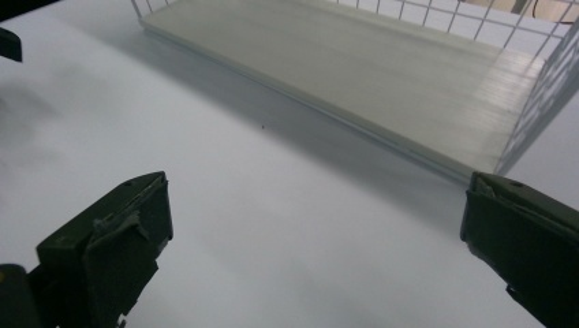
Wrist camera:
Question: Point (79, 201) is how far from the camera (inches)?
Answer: Approx. 8.2 in.

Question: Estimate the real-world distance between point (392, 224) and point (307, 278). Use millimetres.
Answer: Approx. 62 mm.

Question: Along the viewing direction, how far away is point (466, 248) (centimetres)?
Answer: Approx. 17.0 cm.

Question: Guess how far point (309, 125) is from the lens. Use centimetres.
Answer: Approx. 24.1 cm.

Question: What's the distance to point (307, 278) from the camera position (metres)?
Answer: Approx. 0.166 m.

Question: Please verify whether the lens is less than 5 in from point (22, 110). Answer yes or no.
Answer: No.

